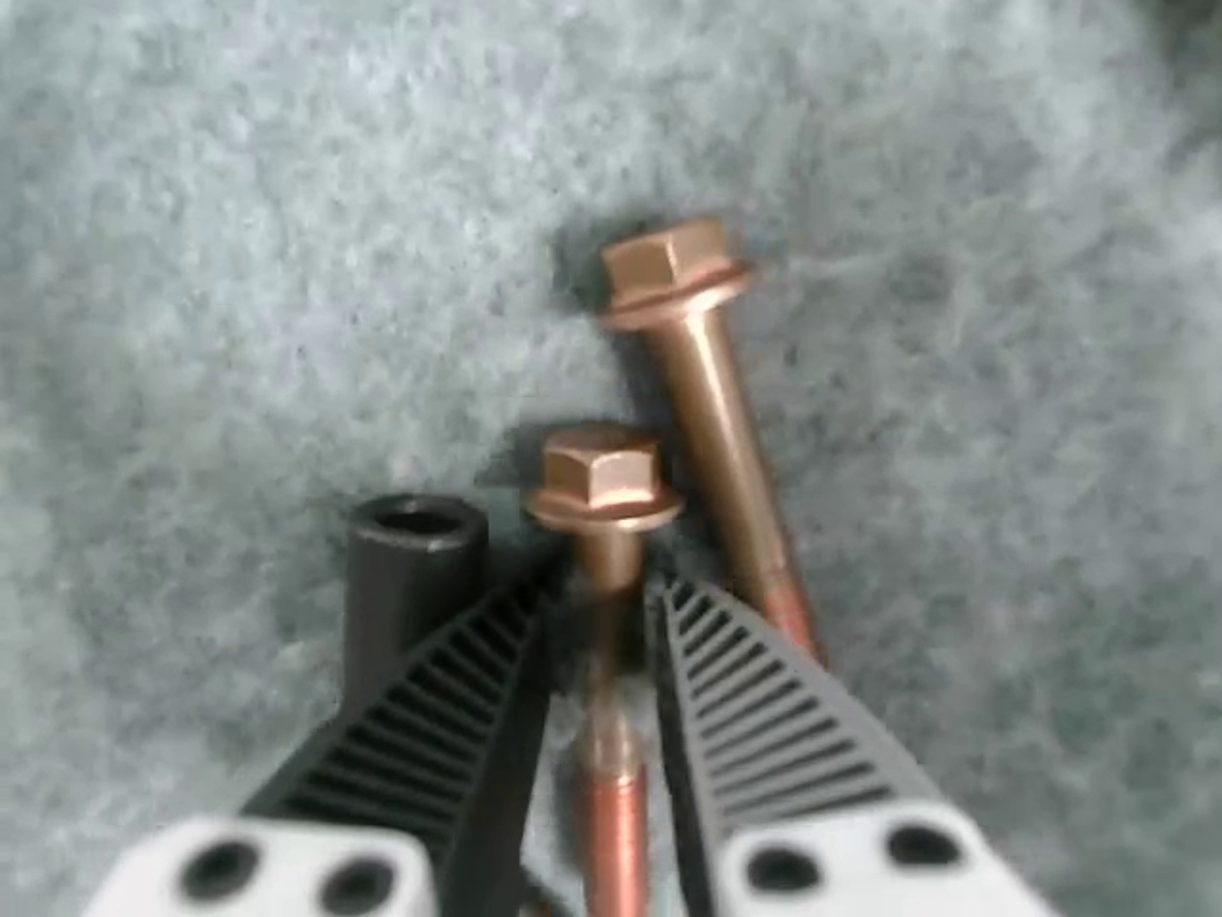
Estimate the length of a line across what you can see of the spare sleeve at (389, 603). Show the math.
Actual size ≈ 1.5 cm
Edge pixels: (346, 602), (465, 606)
Apparent size = √((465 - 346)² + (606 - 602)²) = 119 px
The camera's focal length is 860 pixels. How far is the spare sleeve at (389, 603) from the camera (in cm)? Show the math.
Distance = focal length · actual size / apparent size = 860 · 1.5 / 119 = 10.8 cm
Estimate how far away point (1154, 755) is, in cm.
12.4
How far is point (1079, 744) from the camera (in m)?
0.12
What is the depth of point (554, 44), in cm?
10.8
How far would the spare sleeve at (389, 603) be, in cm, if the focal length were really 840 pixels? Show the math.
Distance = focal length · actual size / apparent size = 840 · 1.5 / 119 = 10.6 cm
